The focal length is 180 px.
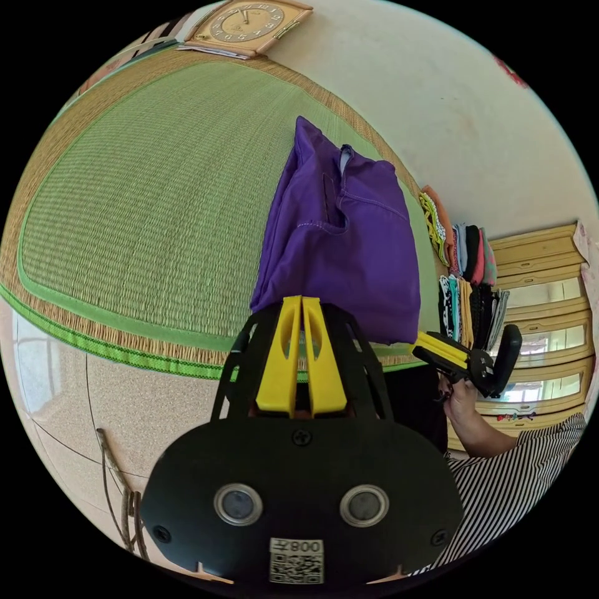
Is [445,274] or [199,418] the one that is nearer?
[199,418]

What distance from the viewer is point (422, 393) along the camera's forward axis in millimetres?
447

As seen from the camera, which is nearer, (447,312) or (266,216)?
(266,216)

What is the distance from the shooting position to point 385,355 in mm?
372

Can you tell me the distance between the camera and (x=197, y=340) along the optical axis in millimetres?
170

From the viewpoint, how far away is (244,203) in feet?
0.730

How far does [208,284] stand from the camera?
0.605 ft

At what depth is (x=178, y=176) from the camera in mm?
168

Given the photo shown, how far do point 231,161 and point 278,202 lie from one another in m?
0.114

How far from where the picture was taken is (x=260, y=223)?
0.766ft

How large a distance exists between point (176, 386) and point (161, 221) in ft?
2.579

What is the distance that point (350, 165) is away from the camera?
325mm

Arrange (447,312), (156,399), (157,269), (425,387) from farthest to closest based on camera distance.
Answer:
(447,312) → (156,399) → (425,387) → (157,269)

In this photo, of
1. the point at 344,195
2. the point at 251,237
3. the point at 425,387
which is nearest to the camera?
the point at 251,237

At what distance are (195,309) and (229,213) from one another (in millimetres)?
135

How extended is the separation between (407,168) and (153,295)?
1.343 meters

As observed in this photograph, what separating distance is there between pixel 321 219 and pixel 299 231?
4.0cm

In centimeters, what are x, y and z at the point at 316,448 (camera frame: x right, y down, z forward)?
(0.4, 4.5, 4.4)

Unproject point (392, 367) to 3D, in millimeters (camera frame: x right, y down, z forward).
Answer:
(223, 153, 387)

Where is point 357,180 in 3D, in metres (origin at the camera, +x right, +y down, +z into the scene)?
(0.127, -0.284, 0.331)

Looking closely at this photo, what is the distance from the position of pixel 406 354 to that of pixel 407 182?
35.41 inches

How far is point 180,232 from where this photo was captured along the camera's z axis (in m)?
0.172
